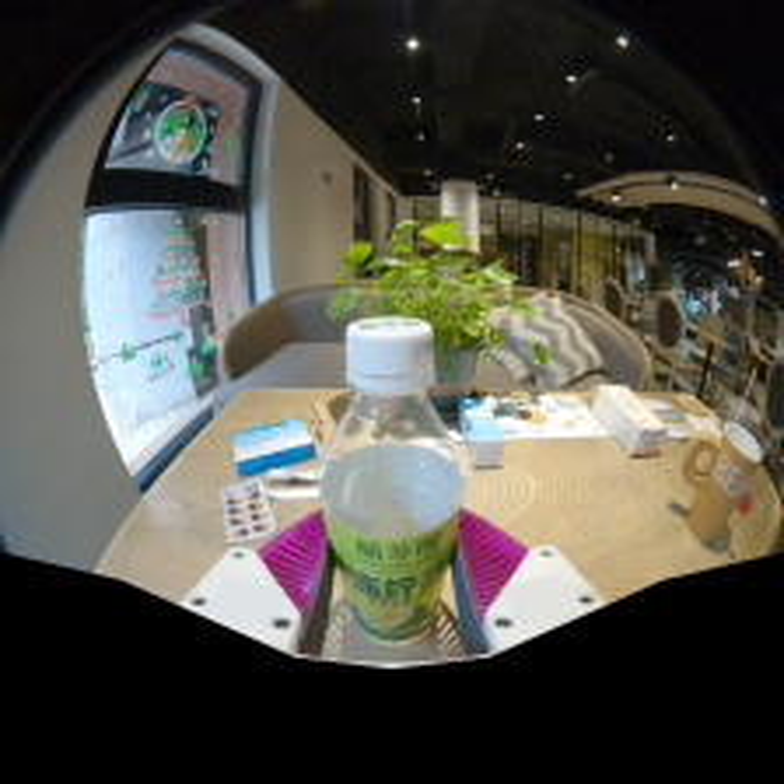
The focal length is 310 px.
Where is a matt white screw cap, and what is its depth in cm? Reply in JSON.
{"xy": [390, 351], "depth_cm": 8.8}
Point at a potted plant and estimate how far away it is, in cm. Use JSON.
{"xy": [435, 281], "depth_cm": 40.6}
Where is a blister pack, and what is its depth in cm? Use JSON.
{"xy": [246, 512], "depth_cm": 28.6}
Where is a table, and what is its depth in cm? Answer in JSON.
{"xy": [596, 512], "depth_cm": 26.7}
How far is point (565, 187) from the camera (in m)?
4.237
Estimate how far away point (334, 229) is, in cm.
257.0
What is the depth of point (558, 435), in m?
0.415
